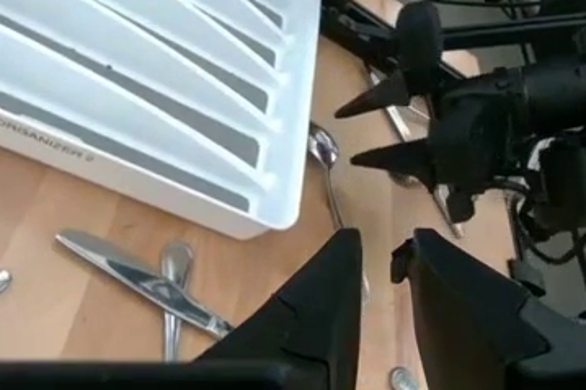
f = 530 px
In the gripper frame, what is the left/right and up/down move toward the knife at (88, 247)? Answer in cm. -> 16.2 cm left / 10.1 cm down
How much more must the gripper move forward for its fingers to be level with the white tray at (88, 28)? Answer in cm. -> Around 27.9 cm
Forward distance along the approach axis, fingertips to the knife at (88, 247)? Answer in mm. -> Around 176 mm
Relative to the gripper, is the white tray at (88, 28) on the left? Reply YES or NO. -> YES
